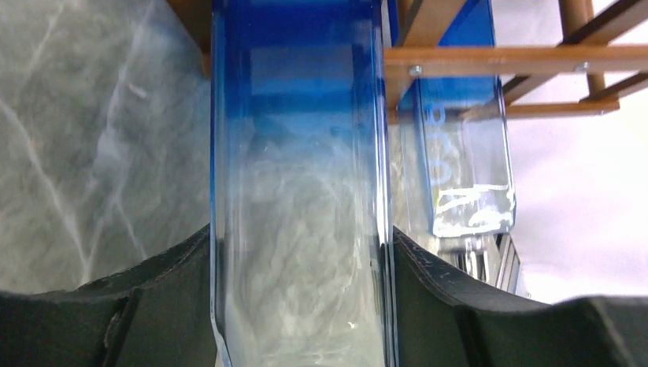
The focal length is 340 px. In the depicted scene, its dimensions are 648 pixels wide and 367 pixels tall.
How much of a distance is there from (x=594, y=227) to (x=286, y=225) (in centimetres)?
58.5

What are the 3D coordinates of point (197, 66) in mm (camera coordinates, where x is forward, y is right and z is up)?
(185, -69, 64)

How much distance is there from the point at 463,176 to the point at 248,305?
0.604 feet

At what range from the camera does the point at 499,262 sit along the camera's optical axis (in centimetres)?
53.9

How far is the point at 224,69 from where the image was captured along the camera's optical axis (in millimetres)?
114

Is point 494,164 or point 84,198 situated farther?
point 494,164

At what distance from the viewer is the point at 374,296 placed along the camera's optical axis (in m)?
0.109

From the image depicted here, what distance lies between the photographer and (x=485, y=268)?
0.238 m

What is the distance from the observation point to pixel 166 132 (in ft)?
0.553

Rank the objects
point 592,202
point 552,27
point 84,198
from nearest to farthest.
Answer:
point 84,198, point 552,27, point 592,202

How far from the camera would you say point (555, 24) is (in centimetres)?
38.2

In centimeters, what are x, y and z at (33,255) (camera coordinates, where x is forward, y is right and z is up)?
(12.6, -10.9, -2.7)

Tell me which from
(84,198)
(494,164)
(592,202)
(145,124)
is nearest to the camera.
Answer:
(84,198)

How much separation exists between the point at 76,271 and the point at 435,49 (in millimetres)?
200

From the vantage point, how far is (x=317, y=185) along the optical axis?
111mm

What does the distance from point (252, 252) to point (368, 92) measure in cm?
6.6

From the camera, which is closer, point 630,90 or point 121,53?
point 121,53

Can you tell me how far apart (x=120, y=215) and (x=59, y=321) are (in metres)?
0.115

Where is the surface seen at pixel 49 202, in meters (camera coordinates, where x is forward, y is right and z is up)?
(0.131, -0.107, -0.008)

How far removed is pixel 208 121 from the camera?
186 millimetres

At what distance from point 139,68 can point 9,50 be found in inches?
1.82

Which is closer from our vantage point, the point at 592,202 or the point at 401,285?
the point at 401,285

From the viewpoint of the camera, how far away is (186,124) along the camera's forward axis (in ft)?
0.579
